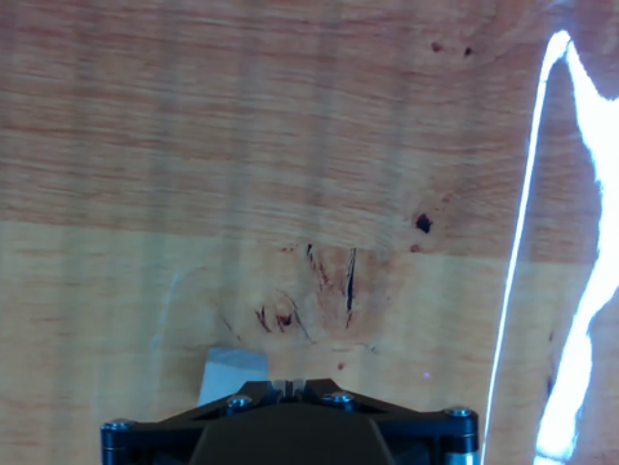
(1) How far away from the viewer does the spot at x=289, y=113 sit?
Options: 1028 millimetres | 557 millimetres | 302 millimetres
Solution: 302 millimetres
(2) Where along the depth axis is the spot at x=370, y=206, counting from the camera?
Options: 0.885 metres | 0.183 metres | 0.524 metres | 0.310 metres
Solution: 0.310 metres
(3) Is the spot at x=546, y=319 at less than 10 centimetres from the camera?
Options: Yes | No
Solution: No
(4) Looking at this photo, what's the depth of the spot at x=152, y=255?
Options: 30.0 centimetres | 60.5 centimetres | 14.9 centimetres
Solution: 30.0 centimetres
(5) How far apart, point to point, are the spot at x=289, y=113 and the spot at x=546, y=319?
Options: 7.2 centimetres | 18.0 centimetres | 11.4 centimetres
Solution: 18.0 centimetres
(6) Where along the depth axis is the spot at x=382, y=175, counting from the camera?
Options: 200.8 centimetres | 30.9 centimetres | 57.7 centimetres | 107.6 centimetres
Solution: 30.9 centimetres
